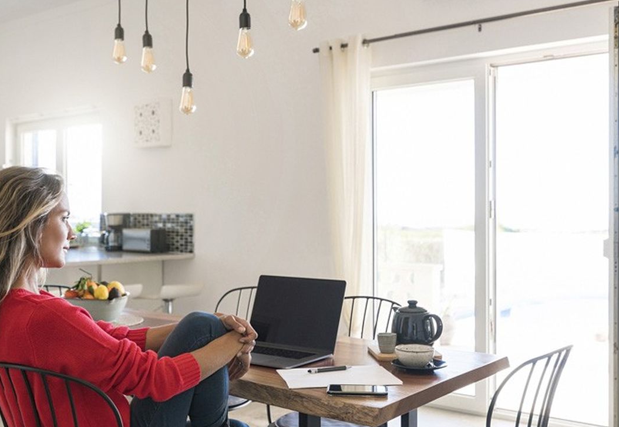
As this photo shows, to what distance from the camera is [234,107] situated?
4.77 metres

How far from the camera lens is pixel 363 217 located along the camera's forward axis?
397 cm

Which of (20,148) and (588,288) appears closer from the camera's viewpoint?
(588,288)

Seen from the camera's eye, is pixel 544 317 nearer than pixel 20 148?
Yes

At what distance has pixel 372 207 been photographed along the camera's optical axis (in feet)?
13.7

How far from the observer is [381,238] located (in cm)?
420

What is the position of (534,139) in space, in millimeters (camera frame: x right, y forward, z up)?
(1225, 3878, 402)

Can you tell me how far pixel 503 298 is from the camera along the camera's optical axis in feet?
12.9

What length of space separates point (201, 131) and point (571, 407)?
2.94 meters

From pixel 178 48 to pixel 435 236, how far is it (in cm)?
242

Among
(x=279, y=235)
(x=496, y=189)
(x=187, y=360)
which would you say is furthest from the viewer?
(x=279, y=235)

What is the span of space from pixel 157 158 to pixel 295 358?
3.55 meters

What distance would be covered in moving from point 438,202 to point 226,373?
8.32 ft

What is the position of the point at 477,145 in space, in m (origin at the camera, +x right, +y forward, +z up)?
(0.89, 3.78, 0.36)

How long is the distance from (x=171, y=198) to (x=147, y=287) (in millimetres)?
670

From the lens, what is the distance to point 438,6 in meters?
3.81

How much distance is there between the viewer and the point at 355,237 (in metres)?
3.97

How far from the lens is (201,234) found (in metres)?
4.98

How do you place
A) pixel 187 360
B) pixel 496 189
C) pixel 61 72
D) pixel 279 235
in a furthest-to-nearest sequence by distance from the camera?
pixel 61 72 > pixel 279 235 > pixel 496 189 > pixel 187 360

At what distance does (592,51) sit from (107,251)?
137 inches

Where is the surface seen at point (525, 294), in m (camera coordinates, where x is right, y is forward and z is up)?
(1.21, 3.99, -0.45)

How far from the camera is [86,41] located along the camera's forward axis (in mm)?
5741
